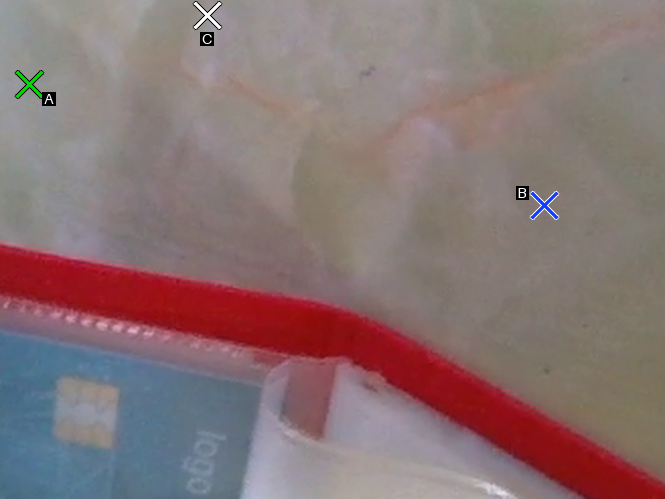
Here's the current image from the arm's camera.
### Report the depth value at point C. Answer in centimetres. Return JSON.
{"estimate_cm": 11.9}

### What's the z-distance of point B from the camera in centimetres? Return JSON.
{"estimate_cm": 9.0}

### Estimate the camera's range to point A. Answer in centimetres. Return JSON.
{"estimate_cm": 15.2}

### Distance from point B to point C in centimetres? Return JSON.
{"estimate_cm": 5.9}

